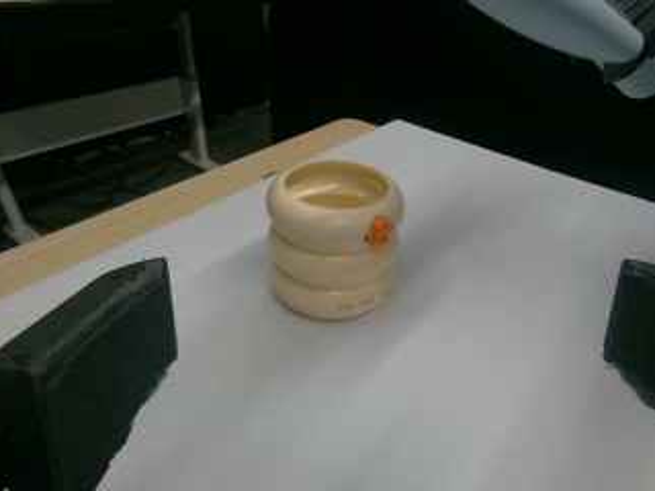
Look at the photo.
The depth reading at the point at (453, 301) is 376 mm.
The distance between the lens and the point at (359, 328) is 347 mm.
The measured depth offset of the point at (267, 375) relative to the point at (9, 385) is 252 mm.
